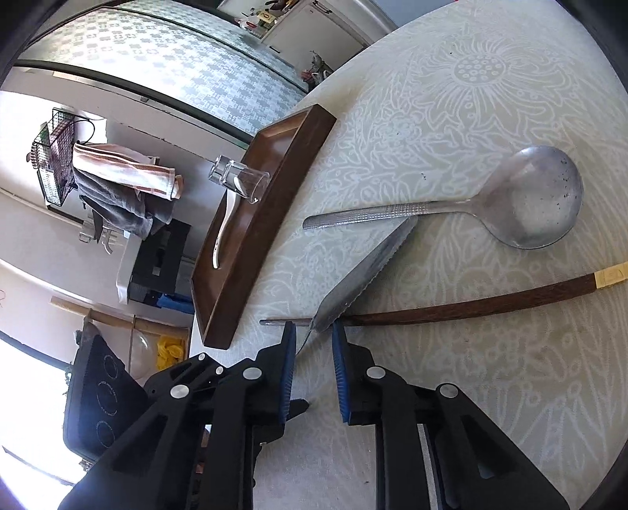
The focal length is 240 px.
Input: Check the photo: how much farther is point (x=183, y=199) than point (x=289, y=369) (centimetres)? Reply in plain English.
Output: 72.0 centimetres more distance.
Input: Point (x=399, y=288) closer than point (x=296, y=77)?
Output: Yep
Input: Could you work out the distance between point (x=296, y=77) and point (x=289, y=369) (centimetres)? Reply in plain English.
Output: About 205.2 centimetres, straight-line.
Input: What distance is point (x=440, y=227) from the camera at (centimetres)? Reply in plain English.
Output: About 10.9 centimetres from the camera.
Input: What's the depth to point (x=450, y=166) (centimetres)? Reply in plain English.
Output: The depth is 11.1 centimetres.
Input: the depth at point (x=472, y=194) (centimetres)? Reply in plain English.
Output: Point (x=472, y=194) sits about 9.8 centimetres away.
